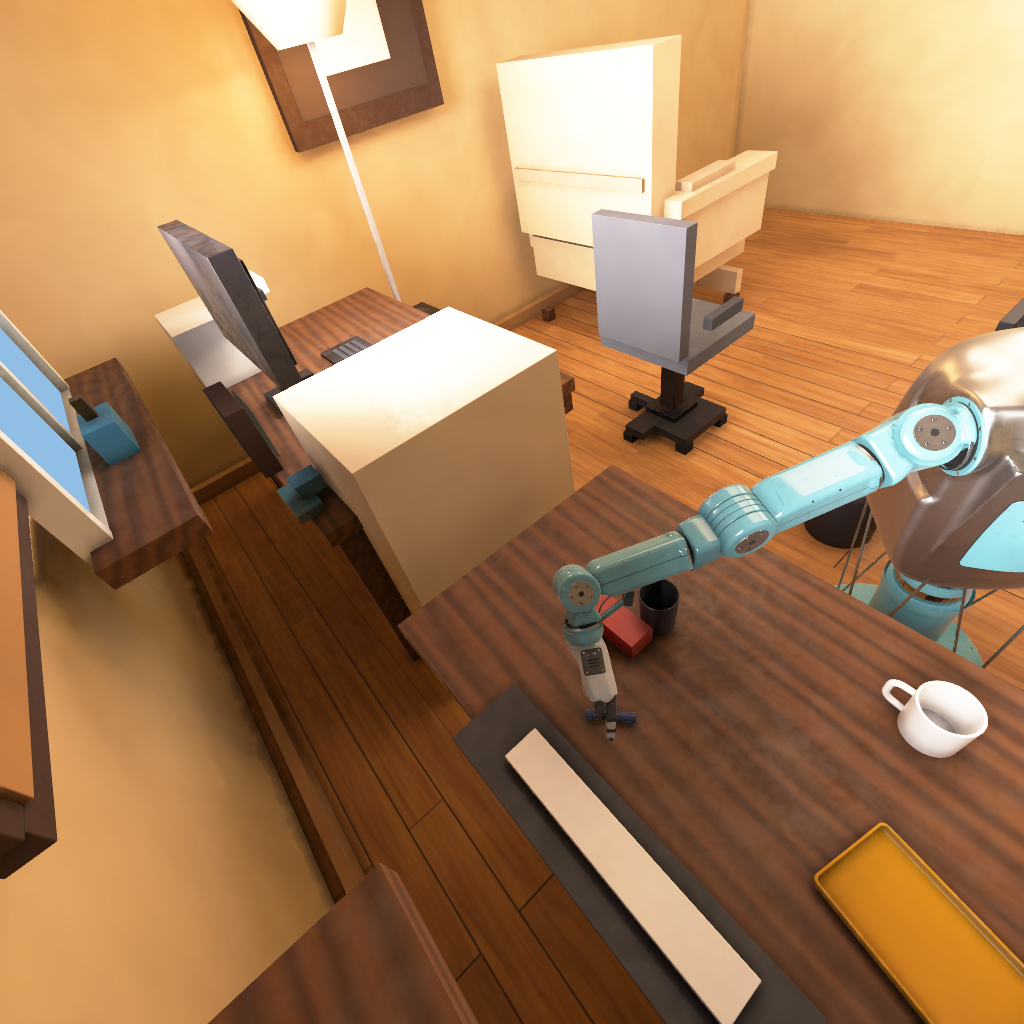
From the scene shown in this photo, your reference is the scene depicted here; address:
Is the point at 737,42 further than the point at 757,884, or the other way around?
the point at 737,42

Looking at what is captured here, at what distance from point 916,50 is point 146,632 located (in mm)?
5227

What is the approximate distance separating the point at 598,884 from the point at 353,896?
1.195 ft

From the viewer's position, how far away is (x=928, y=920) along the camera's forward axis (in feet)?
2.193

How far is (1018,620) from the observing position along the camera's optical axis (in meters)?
1.660

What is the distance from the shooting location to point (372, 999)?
517 millimetres

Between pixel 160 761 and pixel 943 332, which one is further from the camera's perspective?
pixel 943 332

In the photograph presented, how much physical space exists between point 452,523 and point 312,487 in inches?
17.44

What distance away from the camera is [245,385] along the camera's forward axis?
2.136 meters

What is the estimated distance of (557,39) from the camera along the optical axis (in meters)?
3.014

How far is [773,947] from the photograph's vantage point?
68.0cm

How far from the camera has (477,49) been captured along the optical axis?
2.768 metres

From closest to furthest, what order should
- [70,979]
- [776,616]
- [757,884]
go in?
1. [70,979]
2. [757,884]
3. [776,616]

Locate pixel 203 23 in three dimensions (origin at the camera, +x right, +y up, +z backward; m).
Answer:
(-1.252, 1.982, -2.080)

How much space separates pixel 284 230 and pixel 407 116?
0.900 m

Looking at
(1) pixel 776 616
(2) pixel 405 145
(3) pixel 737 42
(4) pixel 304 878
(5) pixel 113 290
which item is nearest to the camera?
(1) pixel 776 616

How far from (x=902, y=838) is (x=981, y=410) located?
0.626 metres

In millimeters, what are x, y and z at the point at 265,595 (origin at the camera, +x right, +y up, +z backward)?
(-1120, -379, -2329)

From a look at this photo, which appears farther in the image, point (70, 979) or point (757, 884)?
point (757, 884)

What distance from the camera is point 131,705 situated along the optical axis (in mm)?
1149

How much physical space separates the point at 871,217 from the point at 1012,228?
2.849 feet

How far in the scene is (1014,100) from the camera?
3074mm

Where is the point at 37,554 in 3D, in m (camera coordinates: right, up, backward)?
(-1.125, -0.101, -1.215)
